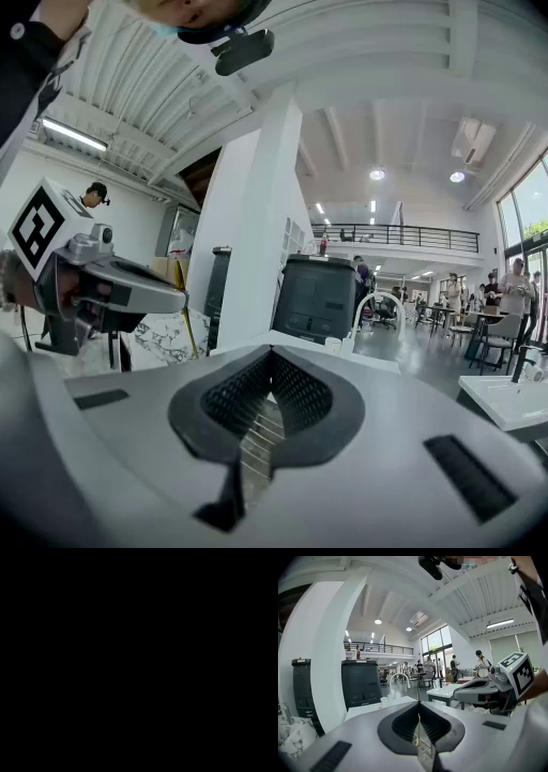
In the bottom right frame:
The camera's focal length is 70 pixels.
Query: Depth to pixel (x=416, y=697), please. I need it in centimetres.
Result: ~220.7 cm.
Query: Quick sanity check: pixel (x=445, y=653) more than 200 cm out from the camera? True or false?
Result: True.
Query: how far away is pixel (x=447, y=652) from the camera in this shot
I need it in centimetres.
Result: ~487.6 cm.
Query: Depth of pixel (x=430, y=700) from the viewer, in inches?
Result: ~42.2 in.
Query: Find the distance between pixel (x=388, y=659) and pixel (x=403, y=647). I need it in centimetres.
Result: ~169.5 cm.
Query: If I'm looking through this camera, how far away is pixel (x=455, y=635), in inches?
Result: ~162.3 in.
